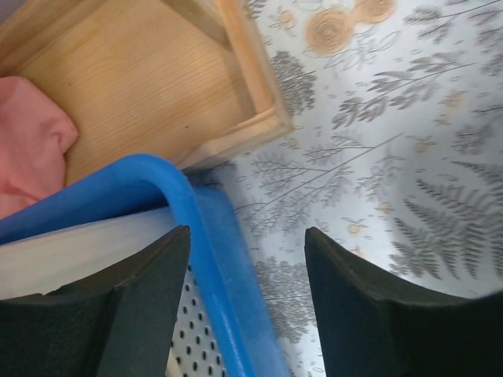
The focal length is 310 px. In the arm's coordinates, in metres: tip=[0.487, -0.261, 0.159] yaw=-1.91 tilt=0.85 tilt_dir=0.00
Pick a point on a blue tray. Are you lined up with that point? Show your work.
Blue tray: at (138, 182)
Where the gripper would land if it went straight down: (304, 199)
Offset right in the image ≈ -0.092 m
Offset up in the image ≈ 0.020 m
Image right, in the arm's axes = (cos(yaw), sin(yaw)) = (cos(-1.91), sin(-1.91)) = (-0.333, -0.943)
Image up, in the arm's axes = (-sin(yaw), cos(yaw)) = (0.943, -0.333)
Move = offset right * image right + offset up * image up = -0.092 * (-0.333, -0.943) + 0.020 * (0.943, -0.333) = (0.049, 0.080) m
Target = tip + move = (0.487, -0.261) + (0.049, 0.080) = (0.536, -0.181) m
Length of the move = sqrt(0.049^2 + 0.080^2) = 0.094 m
Lined up (within 0.02 m)? 0.094 >= 0.02, so no
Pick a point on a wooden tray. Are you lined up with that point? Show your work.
Wooden tray: at (145, 82)
Where the gripper would land if it went straight down: (304, 199)
Offset right in the image ≈ -0.177 m
Offset up in the image ≈ 0.122 m
Image right, in the arm's axes = (cos(yaw), sin(yaw)) = (cos(-1.91), sin(-1.91)) = (-0.333, -0.943)
Image up, in the arm's axes = (-sin(yaw), cos(yaw)) = (0.943, -0.333)
Move = offset right * image right + offset up * image up = -0.177 * (-0.333, -0.943) + 0.122 * (0.943, -0.333) = (0.174, 0.126) m
Target = tip + move = (0.487, -0.261) + (0.174, 0.126) = (0.661, -0.135) m
Length of the move = sqrt(0.174^2 + 0.126^2) = 0.215 m
Lined up (within 0.02 m)? 0.215 >= 0.02, so no
